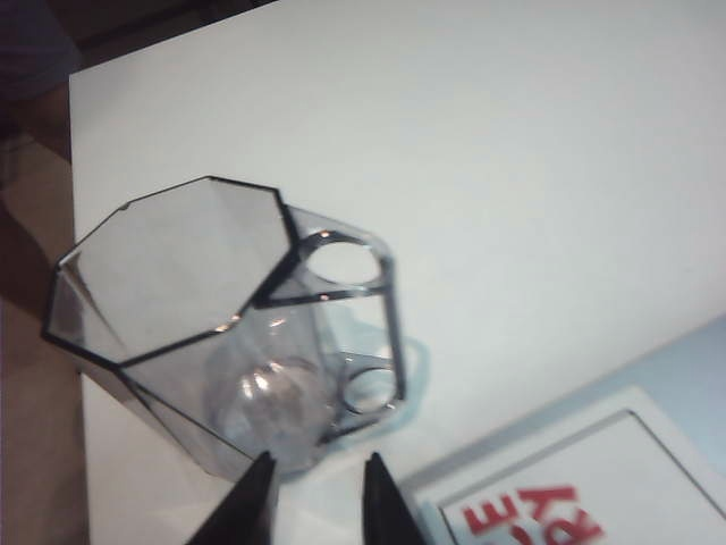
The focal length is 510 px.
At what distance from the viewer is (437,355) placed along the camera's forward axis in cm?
24.0

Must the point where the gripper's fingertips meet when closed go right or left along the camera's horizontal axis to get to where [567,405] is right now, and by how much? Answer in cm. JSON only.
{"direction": "right", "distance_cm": 8.2}

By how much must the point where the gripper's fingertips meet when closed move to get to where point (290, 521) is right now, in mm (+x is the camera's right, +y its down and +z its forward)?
(-22, 60, 105)

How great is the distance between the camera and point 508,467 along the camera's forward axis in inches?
7.03

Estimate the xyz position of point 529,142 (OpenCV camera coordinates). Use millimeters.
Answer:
(105, -84, 340)

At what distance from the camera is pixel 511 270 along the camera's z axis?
0.268m

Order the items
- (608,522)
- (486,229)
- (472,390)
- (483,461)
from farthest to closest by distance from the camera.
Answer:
(486,229)
(472,390)
(483,461)
(608,522)

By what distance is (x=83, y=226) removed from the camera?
0.372 m

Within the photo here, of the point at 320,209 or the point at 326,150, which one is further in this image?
the point at 326,150

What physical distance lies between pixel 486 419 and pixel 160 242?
146mm

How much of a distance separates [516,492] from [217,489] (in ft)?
0.398

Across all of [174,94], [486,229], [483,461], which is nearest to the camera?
[483,461]

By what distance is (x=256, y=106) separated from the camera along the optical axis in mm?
453

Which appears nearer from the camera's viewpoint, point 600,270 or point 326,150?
point 600,270

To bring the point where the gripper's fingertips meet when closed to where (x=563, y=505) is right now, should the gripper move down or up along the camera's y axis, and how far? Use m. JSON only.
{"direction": "down", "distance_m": 0.038}

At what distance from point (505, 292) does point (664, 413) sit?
93 millimetres

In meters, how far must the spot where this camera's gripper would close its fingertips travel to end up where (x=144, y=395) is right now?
0.070

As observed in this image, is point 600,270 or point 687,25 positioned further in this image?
point 687,25

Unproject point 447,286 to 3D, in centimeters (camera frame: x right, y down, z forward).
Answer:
(4.1, 0.8, 26.8)

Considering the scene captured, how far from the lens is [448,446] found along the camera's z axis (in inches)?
8.22

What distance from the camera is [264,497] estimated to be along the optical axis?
0.281 feet

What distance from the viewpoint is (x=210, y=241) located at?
0.193m

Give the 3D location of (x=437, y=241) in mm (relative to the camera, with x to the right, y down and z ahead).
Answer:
(39, -17, 293)

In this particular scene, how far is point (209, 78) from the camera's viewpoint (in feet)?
1.687

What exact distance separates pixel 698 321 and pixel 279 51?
0.452 m

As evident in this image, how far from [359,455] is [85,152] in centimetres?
38.8

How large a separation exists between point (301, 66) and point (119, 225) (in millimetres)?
359
